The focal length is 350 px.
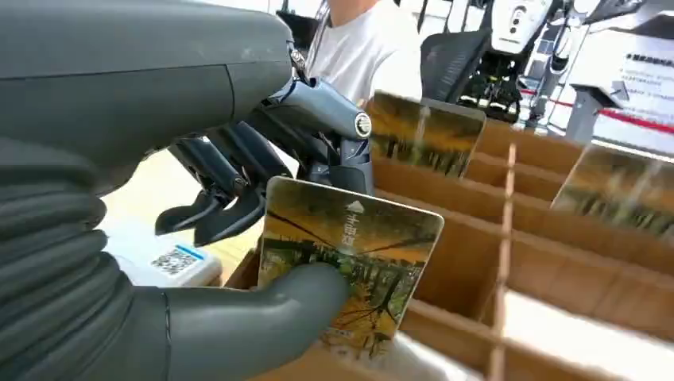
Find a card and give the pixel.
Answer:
(350,271)

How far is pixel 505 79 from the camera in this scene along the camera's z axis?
5.300 feet
